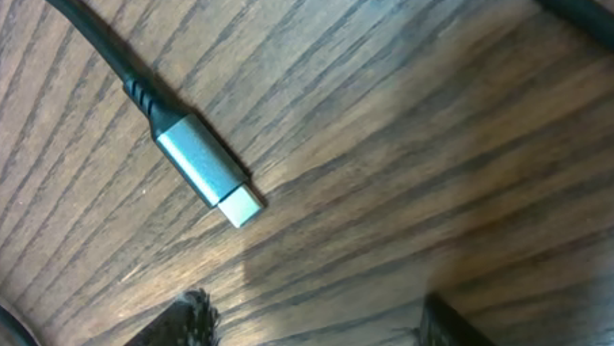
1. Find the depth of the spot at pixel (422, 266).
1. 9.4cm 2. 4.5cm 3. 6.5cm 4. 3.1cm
1
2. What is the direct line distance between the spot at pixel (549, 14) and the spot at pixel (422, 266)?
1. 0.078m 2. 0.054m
2
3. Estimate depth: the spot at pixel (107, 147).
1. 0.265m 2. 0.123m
2
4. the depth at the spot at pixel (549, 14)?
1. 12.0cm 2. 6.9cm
2
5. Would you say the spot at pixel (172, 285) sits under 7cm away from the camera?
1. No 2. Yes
1
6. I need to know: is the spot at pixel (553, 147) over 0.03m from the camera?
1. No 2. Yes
2
